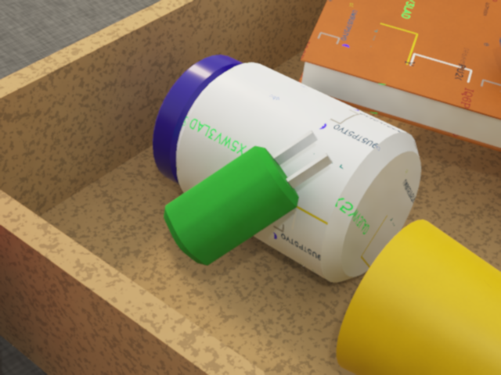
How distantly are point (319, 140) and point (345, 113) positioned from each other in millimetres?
21

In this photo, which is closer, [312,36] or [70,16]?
[312,36]

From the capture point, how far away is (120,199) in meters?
0.42

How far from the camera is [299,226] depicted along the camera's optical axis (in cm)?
34.4

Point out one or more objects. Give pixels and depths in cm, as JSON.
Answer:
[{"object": "jar", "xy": [273, 119], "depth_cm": 35.5}]

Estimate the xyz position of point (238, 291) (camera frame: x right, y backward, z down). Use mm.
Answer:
(-5, -373, 46)

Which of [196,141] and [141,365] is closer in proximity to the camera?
[141,365]

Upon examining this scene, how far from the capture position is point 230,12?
0.46 meters

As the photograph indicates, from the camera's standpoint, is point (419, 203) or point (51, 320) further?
point (419, 203)

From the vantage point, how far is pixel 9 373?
1.116 feet

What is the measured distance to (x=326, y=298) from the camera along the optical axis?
0.37 metres

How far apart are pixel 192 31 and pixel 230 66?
5.8cm

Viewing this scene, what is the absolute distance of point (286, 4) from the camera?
49.3 cm

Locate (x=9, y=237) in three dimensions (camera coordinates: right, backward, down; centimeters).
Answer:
(-8.4, -29.7, 1.7)

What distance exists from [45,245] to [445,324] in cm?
13.8

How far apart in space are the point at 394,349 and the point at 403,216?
0.10m

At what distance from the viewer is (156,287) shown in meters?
0.37

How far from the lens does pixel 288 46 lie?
0.52m
